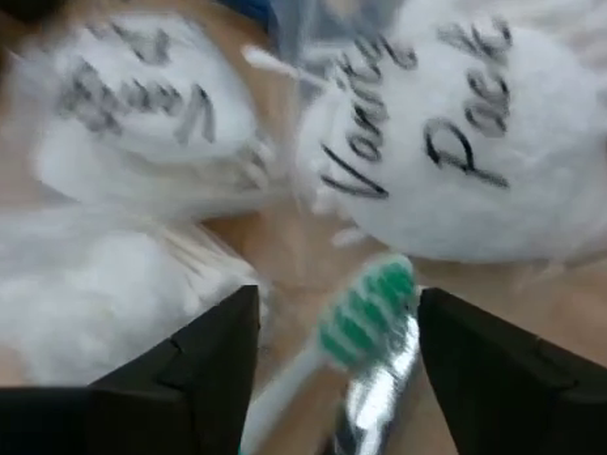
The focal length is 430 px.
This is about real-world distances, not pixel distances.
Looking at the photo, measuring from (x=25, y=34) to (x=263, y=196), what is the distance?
7.56 inches

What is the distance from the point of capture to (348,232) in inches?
5.14

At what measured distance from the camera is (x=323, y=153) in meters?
0.114

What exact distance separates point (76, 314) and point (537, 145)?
0.126 metres

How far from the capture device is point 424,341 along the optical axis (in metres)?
0.100

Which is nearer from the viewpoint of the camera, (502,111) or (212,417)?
(212,417)

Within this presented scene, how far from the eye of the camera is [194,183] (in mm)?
130

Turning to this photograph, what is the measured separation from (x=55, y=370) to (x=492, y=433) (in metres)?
0.110

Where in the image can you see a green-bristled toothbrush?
(369, 313)

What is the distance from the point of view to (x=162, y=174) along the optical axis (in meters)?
0.127

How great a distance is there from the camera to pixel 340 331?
0.382 feet

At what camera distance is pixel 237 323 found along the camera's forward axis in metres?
0.081

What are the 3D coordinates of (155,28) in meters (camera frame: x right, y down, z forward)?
(-0.047, -0.063, 0.130)

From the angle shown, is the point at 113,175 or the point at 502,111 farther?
the point at 113,175

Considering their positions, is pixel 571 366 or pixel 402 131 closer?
pixel 571 366

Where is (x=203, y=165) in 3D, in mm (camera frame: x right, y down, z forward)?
(-30, -19, 127)

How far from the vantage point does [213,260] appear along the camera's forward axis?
13.1 centimetres

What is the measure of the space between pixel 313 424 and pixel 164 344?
0.212ft
